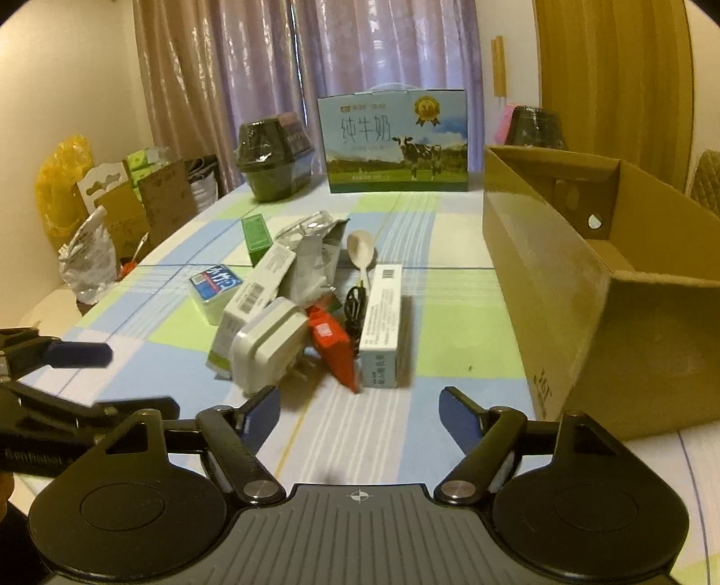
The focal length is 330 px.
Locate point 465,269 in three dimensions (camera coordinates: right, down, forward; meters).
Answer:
(0.125, -0.050, 0.380)

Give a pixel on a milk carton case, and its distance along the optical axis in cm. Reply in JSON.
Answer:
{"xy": [396, 144], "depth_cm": 56.8}

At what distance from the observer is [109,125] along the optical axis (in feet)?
4.267

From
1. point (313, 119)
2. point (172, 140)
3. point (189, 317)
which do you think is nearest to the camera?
point (189, 317)

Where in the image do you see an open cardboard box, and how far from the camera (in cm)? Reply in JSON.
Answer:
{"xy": [563, 279], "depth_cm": 16.2}

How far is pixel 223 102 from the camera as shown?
1379 millimetres

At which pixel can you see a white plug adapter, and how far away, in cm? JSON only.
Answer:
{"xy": [268, 344], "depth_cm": 22.3}

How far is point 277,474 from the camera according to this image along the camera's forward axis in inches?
7.76

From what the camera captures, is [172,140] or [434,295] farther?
[172,140]

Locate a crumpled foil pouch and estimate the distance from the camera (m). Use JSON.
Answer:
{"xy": [315, 252], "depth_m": 0.317}

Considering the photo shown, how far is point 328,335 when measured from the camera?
0.246 metres

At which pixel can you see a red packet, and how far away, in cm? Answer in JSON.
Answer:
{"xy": [335, 349], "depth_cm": 23.7}

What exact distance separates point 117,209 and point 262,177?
0.870 m

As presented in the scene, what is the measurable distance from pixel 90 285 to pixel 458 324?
123.4 centimetres

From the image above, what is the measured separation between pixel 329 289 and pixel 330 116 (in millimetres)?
443

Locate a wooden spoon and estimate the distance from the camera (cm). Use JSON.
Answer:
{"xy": [362, 250], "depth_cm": 42.1}

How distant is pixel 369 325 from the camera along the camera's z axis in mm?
253

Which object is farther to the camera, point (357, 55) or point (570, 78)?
point (357, 55)

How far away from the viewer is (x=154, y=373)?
28.4 centimetres

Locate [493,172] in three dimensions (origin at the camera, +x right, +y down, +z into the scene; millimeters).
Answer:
(147, -153, 326)

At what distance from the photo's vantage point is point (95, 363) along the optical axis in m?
0.167

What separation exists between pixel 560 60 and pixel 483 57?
0.750 metres

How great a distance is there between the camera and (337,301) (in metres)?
0.285
